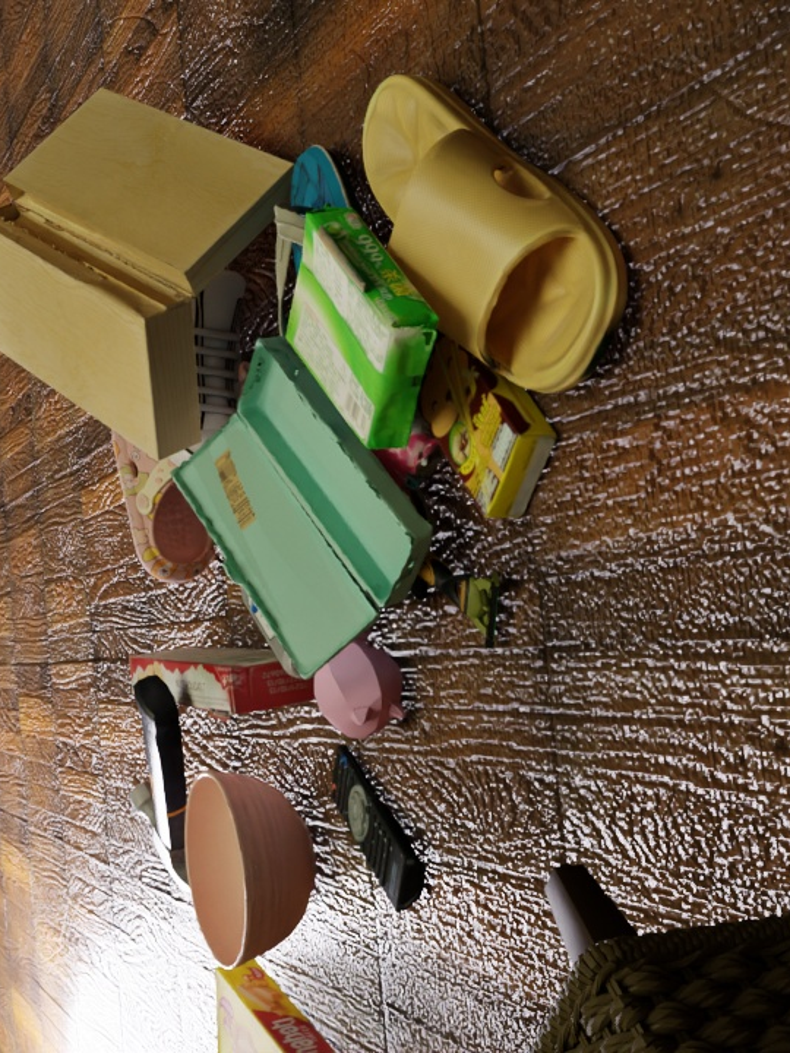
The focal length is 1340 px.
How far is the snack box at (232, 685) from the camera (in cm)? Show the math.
Edge pixels: (130, 680), (312, 682)
Physical span across the view ≈ 15.3 cm
Apparent span = √((312 - 130)² + (682 - 680)²) = 182 px
Depth = focal length × physical span / apparent span = 1340 × 15.3 / 182 = 112.6 cm
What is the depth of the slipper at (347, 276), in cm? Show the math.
Edge pixels: (312, 146), (402, 443)
Physical span across the view ≈ 20.0 cm
Apparent span = √((402 - 312)² + (443 - 146)²) = 310 px
Depth = focal length × physical span / apparent span = 1340 × 20.0 / 310 = 86.5 cm
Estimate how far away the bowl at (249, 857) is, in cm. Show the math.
Edge pixels: (210, 771), (253, 959)
Physical span across the view ≈ 15.2 cm
Apparent span = √((253 - 210)² + (959 - 771)²) = 193 px
Depth = focal length × physical span / apparent span = 1340 × 15.2 / 193 = 105.5 cm
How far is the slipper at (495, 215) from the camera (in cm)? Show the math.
Edge pixels: (365, 114), (617, 321)
Physical span across the view ≈ 17.8 cm
Apparent span = √((617 - 365)² + (321 - 114)²) = 326 px
Depth = focal length × physical span / apparent span = 1340 × 17.8 / 326 = 73.2 cm
